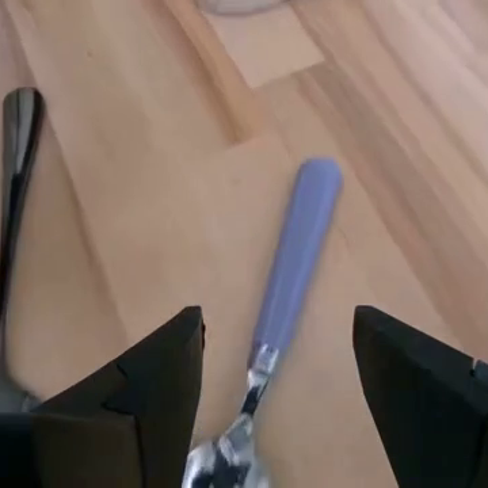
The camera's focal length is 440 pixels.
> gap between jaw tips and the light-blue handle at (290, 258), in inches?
2.8 inches
